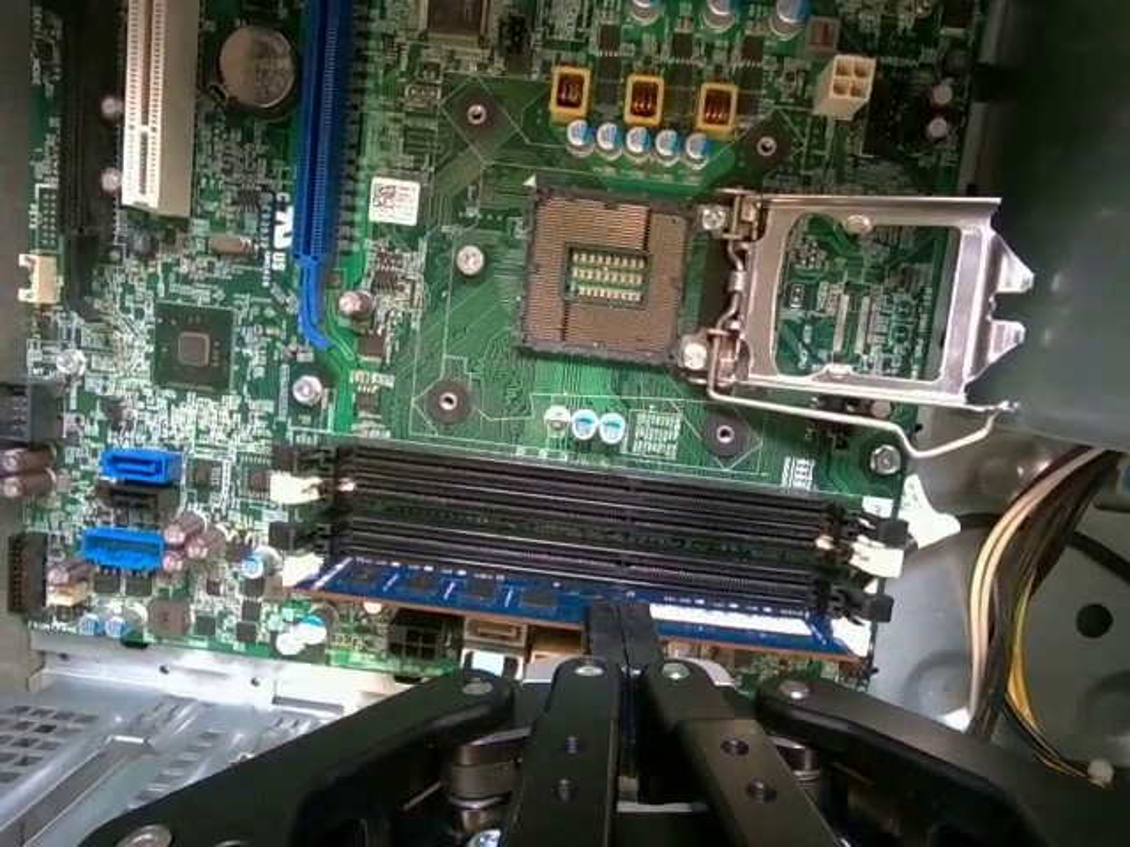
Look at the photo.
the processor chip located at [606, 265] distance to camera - 182 millimeters.
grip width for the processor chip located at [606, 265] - 40 millimeters.
